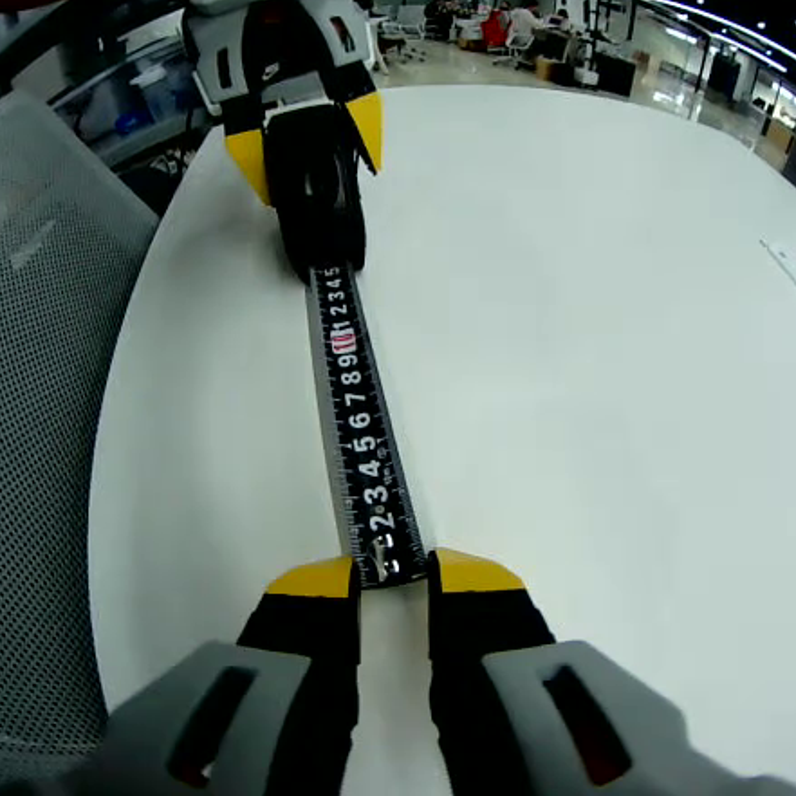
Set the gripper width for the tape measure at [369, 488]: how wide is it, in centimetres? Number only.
2.5

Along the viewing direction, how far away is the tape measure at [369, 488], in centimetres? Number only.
13.1

